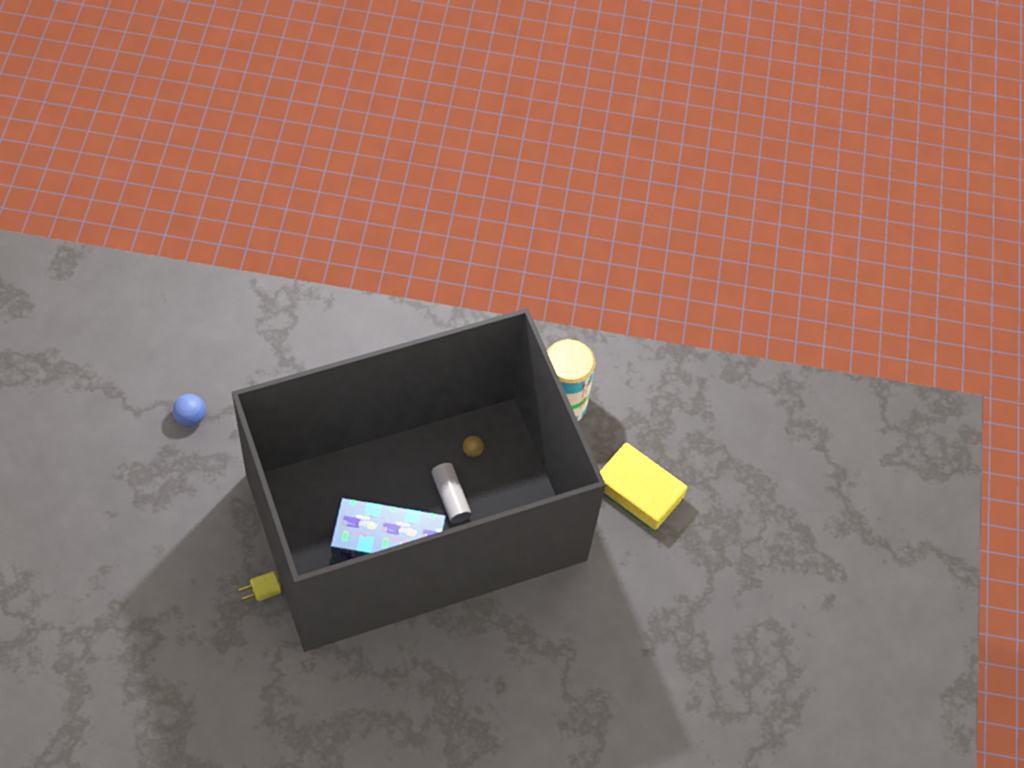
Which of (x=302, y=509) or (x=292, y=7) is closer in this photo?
(x=302, y=509)

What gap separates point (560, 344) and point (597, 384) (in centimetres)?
13.7

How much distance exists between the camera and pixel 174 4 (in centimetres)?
355.8

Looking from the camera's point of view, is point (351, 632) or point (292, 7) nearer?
point (351, 632)

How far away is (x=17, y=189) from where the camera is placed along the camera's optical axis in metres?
3.29

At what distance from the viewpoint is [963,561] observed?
7.126ft

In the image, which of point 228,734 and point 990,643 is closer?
point 228,734

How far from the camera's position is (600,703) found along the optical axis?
204.5 centimetres

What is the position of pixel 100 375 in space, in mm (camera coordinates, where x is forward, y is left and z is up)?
(2233, 554, 11)

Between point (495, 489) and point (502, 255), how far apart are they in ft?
3.85

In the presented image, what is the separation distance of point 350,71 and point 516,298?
657mm

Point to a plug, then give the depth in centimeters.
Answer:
(263, 586), 207.4 centimeters

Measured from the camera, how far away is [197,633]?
6.754 ft

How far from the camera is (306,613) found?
6.408 feet

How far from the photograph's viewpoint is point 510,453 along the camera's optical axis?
7.243ft

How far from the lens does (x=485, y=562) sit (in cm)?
201.9

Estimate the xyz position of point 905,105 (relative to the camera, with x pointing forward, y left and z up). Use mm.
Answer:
(3541, -841, 595)

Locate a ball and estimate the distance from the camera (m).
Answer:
(189, 410), 2.169 m

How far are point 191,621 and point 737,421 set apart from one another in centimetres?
77.2
